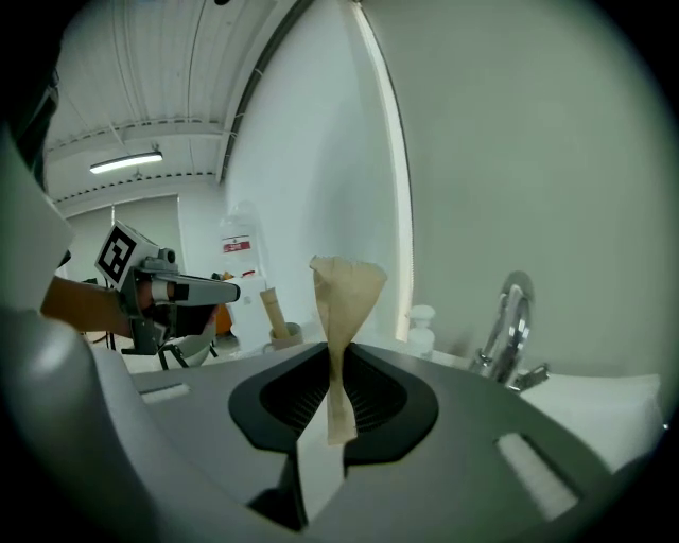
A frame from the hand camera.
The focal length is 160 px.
Input: Estimate depth: the tan paper-wrapped toothbrush near (342, 297).
Output: ~9.7 centimeters.
Input: For the log: distance between the tan paper-wrapped toothbrush near (342, 297) and the spot at pixel (288, 291)?
Output: ~78.9 centimeters.
Input: Is the spot at pixel (388, 287) further back in the scene than the spot at pixel (306, 290)? True or false?
Output: False.
Input: Looking at this photo, what's the depth of the spot at pixel (288, 291)?
Output: ~82.7 centimeters.
Input: Which object lies further away from the lens, the spot at pixel (215, 240) or the spot at pixel (402, 252)?
Output: The spot at pixel (215, 240).
